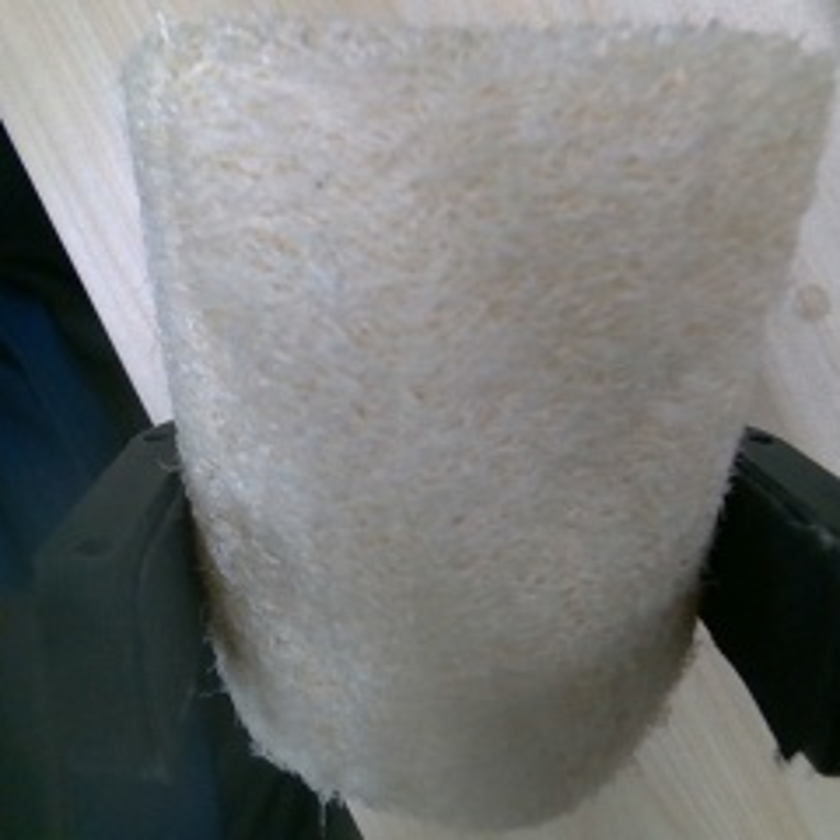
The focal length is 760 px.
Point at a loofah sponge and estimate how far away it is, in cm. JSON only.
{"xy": [470, 218], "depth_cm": 5.2}
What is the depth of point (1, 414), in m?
0.284
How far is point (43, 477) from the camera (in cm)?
27.6
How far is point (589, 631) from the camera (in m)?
0.072
